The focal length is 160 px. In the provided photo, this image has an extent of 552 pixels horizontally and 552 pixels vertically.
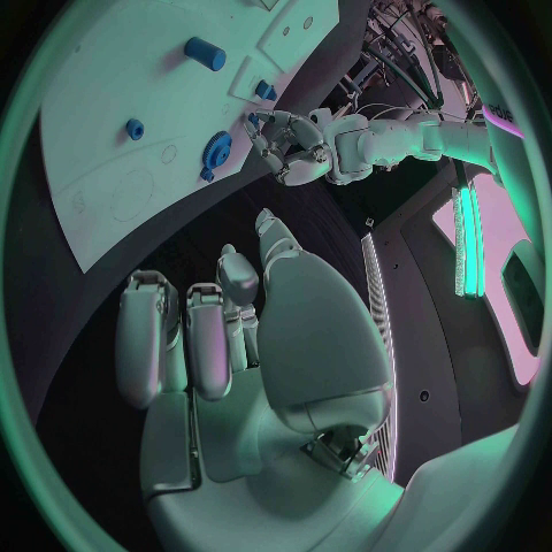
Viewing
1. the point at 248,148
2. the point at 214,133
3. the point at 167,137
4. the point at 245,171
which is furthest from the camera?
the point at 245,171

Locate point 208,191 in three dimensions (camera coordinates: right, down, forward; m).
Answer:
(-0.153, -0.163, 0.336)

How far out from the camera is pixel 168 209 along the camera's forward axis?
0.240m

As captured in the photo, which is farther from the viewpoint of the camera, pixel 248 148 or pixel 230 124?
pixel 248 148

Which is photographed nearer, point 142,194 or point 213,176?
point 142,194

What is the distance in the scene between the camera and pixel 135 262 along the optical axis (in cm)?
22.3

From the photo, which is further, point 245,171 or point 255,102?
point 245,171

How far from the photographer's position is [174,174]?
7.32 inches

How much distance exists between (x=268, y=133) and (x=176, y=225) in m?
0.320

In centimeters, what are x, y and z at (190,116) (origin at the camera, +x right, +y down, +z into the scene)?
(-10.0, -15.6, 13.6)

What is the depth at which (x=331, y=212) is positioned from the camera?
2.156 metres

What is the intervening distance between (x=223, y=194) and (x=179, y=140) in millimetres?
286

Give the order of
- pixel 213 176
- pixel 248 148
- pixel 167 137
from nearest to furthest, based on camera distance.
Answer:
pixel 167 137 → pixel 213 176 → pixel 248 148

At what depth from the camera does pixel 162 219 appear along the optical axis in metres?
0.240

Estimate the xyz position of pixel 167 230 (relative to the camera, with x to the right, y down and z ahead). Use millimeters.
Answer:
(-216, -75, 273)

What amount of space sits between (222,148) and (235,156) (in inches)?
4.27

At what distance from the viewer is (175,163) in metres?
0.174

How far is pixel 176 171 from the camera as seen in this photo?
187 millimetres

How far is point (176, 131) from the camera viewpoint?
0.444ft

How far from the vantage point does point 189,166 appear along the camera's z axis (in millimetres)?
204

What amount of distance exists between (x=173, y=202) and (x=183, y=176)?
4.4cm

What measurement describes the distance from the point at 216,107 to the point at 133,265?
25.9 centimetres

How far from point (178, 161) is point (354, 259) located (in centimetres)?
247.7
